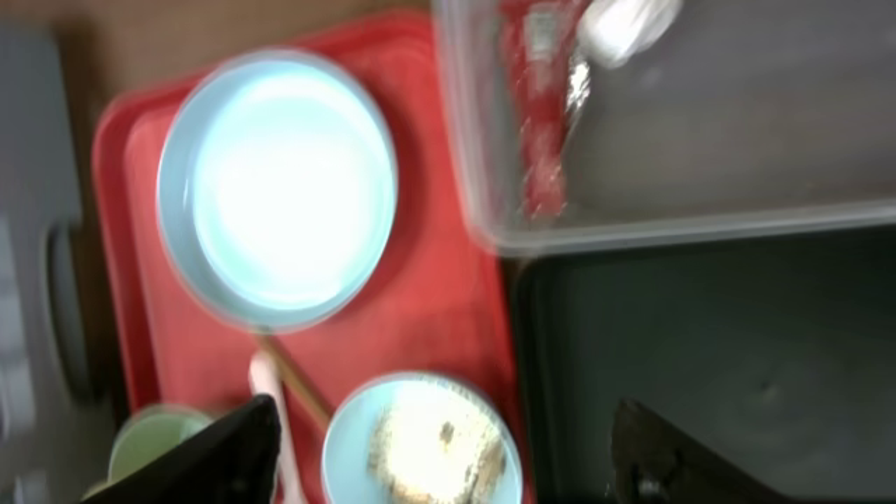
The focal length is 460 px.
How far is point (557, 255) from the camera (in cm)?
27.8
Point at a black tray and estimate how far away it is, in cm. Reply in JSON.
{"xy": [735, 331], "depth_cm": 25.7}
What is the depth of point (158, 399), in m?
0.362
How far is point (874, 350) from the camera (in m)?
0.242
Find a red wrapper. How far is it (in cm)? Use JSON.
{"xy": [539, 20], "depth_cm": 26.5}
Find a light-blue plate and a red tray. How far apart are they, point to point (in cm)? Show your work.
Light-blue plate: at (277, 179), depth: about 32.3 cm
Red tray: at (424, 319), depth: about 30.5 cm
Difference across the image: about 14.3 cm
Depth difference = 32.3 - 30.5 = 1.8 cm
Distance = sqrt(difference across the image^2 + depth difference^2) = sqrt(14.3^2 + 1.8^2) = 14.4 cm
